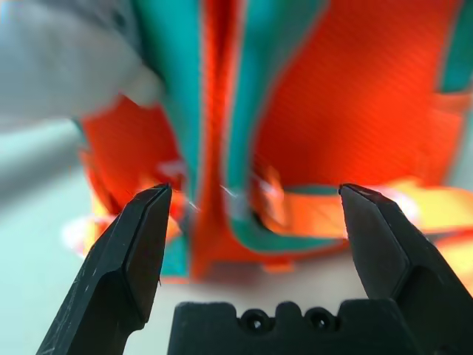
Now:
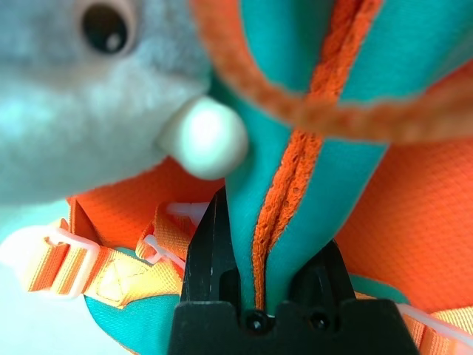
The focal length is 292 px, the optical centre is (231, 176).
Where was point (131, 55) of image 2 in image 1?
out of view
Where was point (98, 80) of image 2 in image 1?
out of view
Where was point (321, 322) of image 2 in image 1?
on the gripper
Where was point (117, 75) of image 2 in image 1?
out of view
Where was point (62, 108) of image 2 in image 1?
out of view
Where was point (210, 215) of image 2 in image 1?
on the gripper
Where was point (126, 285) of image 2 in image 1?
out of view
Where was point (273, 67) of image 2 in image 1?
out of view
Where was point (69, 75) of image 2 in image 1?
out of view
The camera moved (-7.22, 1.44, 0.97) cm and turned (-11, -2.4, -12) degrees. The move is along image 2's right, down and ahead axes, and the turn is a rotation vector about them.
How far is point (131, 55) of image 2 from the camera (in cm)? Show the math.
In image 1: out of view, so can't triangulate
Depth by eye ~ 5.3 cm
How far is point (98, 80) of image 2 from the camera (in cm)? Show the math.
In image 1: out of view, so can't triangulate
Depth by eye ~ 5.2 cm
